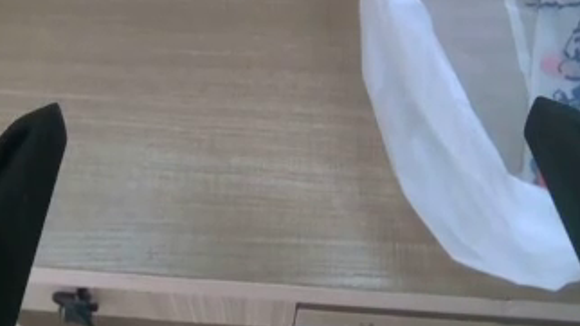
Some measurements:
Please tell me the depth of the point at [123, 94] as seen from the camera. [mm] Return JSON.
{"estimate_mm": 412}
Distance between the bag located at [508, 47] and the point at [101, 38] please
[mm] Return JSON.
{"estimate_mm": 301}
depth from camera for the point at [0, 17]
[mm] Return JSON.
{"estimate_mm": 443}
How far does the bag located at [508, 47] lie from the point of view of this shot in mm? Return JSON.
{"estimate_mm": 456}
